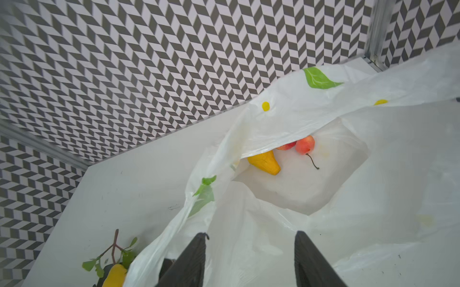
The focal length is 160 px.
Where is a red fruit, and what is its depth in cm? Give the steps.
Pixel: (305, 145)
Edges: (296, 149), (314, 141)
Span in pixels = √((314 - 296)² + (149 - 141)²) = 20 px
Physical span ≈ 4.1 cm
Depth = focal length × physical span / span in pixels = 160 × 4.1 / 20 = 32.8 cm
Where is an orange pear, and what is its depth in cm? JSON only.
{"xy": [265, 162], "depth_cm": 33.4}
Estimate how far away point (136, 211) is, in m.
0.441
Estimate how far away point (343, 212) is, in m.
0.268
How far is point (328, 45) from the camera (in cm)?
46.1
